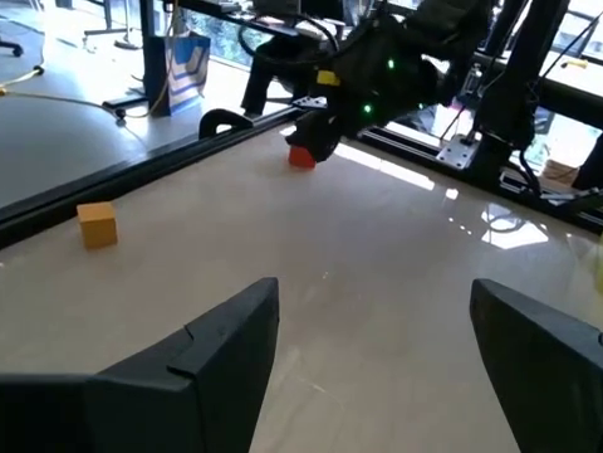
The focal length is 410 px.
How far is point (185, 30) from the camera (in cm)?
294.5
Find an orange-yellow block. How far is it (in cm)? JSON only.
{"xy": [96, 213], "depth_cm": 38.6}
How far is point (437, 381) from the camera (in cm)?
35.1
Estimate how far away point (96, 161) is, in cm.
215.8
